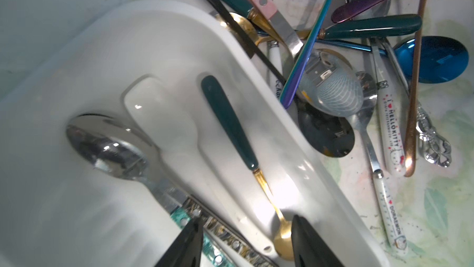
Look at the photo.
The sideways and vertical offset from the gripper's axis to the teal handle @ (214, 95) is 3 cm to the left and 4 cm up.
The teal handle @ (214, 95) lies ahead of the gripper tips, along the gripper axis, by 8 cm.
